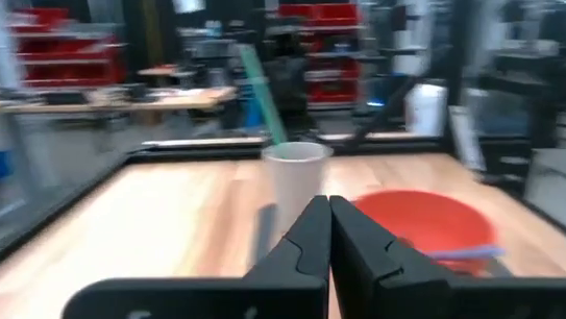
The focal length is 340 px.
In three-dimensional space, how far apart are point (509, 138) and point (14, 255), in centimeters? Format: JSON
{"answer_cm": 94.5}

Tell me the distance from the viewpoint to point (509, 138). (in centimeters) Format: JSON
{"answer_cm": 76.2}

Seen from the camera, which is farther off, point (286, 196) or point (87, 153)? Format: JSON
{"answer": "point (87, 153)"}

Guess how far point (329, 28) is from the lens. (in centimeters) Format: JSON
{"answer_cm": 400.9}

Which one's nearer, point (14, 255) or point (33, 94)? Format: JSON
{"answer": "point (14, 255)"}

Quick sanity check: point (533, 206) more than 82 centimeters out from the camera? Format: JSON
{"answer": false}

